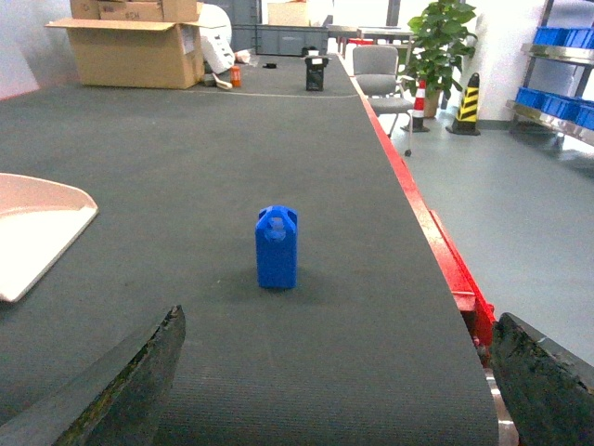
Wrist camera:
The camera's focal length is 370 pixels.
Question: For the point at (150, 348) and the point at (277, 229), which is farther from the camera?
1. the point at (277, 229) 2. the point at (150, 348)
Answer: 1. the point at (277, 229)

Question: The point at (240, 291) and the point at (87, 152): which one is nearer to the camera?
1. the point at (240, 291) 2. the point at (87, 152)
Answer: 1. the point at (240, 291)

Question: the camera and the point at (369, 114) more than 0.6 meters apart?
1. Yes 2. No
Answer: 1. Yes

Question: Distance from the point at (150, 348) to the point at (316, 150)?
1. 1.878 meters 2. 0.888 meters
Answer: 2. 0.888 meters

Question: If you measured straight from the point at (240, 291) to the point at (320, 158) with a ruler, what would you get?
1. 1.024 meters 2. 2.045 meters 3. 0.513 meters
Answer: 3. 0.513 meters

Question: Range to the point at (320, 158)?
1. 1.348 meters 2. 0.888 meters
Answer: 2. 0.888 meters

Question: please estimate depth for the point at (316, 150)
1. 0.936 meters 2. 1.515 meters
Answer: 1. 0.936 meters

